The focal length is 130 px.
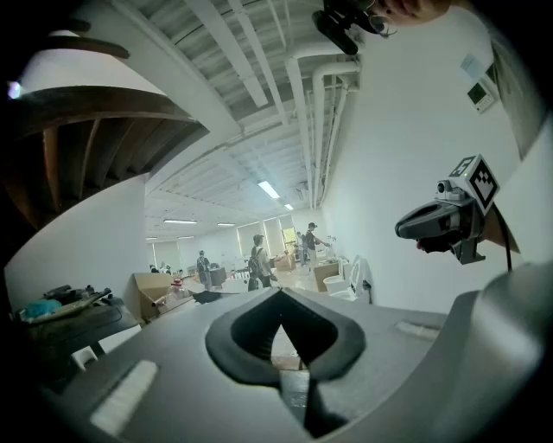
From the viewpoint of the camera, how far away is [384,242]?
42.28 inches

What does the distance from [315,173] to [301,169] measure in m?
0.48

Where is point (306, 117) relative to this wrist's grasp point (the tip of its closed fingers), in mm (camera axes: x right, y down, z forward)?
(246, -1006, 859)

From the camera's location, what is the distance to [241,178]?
2172mm

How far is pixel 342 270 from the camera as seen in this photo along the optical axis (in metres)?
2.37

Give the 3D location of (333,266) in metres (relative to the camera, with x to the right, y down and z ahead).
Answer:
(1.253, 0.963, 2.716)

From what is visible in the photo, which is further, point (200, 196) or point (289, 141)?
point (200, 196)

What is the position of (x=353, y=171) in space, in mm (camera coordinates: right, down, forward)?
(959, -652, 1454)

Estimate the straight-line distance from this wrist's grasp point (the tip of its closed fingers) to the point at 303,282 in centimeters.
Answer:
387.4

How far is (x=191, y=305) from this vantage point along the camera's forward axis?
2.569 ft

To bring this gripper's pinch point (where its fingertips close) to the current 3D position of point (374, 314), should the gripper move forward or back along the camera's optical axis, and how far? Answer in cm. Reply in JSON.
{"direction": "back", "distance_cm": 6.3}

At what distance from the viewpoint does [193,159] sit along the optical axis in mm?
1337

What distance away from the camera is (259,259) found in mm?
2460

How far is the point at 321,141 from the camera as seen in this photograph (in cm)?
137.7

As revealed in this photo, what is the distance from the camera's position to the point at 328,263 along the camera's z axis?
9.405ft

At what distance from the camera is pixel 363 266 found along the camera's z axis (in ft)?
5.14

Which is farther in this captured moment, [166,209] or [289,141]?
[166,209]

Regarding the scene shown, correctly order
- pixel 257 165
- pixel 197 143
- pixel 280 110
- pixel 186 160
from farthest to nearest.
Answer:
pixel 257 165
pixel 186 160
pixel 197 143
pixel 280 110

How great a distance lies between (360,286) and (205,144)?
257.6 centimetres

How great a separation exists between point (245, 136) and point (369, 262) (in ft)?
7.01

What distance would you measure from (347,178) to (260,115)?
1436 millimetres

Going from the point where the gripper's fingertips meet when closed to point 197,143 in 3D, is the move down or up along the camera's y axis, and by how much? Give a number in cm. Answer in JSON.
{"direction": "up", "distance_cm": 88.4}

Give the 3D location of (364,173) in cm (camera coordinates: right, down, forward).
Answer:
(91.3, -52.7, 118.7)

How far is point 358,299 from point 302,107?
2.29 m

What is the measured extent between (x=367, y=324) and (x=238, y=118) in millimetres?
1481

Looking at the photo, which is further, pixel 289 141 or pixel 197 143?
pixel 289 141

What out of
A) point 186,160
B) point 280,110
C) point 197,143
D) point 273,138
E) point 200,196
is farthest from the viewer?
point 200,196
